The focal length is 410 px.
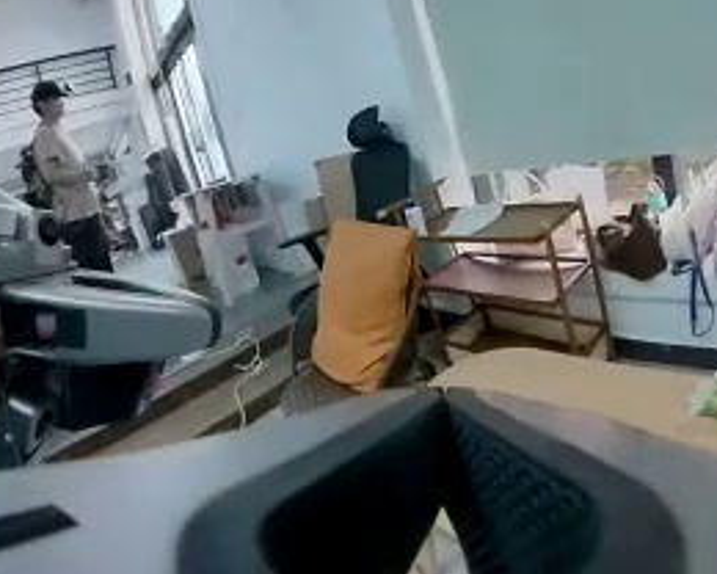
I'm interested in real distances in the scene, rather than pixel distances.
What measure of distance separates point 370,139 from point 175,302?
69.19 inches

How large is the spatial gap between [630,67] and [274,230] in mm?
2383

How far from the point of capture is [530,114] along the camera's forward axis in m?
1.479

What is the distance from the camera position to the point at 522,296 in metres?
1.293

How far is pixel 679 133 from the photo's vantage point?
3.460ft

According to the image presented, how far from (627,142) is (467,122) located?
2.462ft

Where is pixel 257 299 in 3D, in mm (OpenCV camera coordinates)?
(-654, 88, 2795)

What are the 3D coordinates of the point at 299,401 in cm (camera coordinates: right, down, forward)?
(-18.1, 34.4, 129.7)

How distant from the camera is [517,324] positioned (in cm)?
178.0

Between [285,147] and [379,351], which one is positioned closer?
[379,351]

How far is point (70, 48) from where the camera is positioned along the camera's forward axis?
14.500ft

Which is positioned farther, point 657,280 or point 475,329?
point 475,329

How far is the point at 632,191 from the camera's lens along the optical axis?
1585mm

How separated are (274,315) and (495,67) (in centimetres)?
180.1

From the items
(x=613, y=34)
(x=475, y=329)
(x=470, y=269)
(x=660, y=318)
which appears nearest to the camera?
(x=613, y=34)

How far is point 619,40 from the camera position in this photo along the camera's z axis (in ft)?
3.467

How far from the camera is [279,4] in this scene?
7.000 ft

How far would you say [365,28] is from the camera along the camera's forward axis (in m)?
1.707

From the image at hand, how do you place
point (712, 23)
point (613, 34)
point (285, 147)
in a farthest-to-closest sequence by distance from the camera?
point (285, 147) → point (613, 34) → point (712, 23)

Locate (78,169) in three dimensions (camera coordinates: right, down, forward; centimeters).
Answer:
(-192.6, -69.4, 260.4)

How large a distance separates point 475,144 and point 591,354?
104.4 centimetres

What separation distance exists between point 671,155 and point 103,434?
268.0cm

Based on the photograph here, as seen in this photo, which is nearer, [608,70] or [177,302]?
[177,302]
